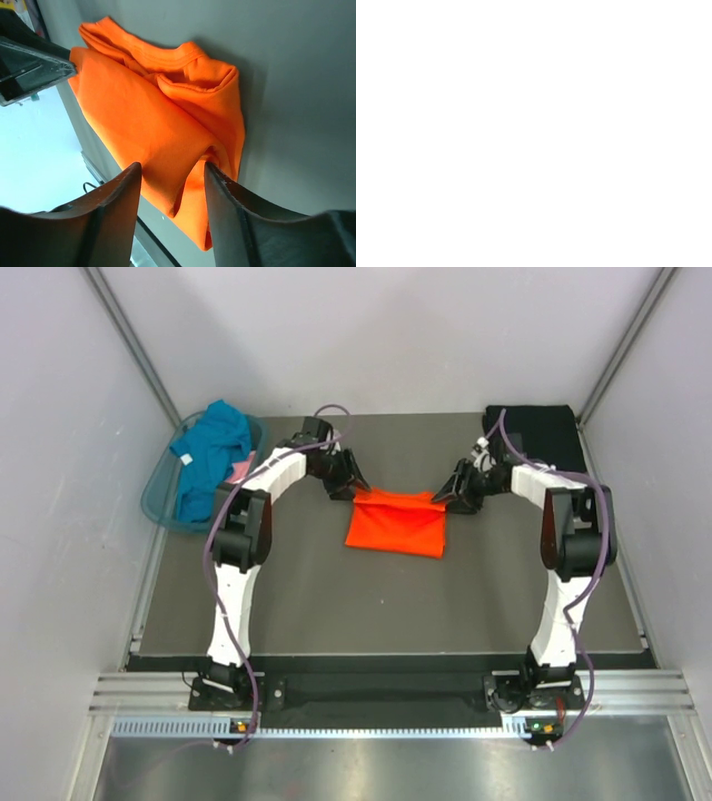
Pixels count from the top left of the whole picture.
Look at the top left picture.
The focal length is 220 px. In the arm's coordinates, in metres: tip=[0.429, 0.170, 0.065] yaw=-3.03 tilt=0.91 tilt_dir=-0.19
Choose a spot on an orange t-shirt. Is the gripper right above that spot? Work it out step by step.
Orange t-shirt: at (145, 123)
Where the gripper would land: (172, 165)
Error right in the picture ≈ -0.035 m
Error up in the picture ≈ 0.015 m
Picture right, in the arm's axes = (cos(yaw), sin(yaw)) = (cos(-3.03), sin(-3.03)) = (-0.994, -0.111)
Picture up, in the arm's axes = (-sin(yaw), cos(yaw)) = (0.111, -0.994)
Move = error right × picture right + error up × picture up = -0.035 × (-0.994, -0.111) + 0.015 × (0.111, -0.994) = (0.036, -0.011) m
New position = tip + move = (0.429, 0.170) + (0.036, -0.011) = (0.465, 0.159) m
Length of the move = √(0.036² + (-0.011)²) = 0.038 m
Lined up (within 0.02 m)? 0.038 ≥ 0.02, so no
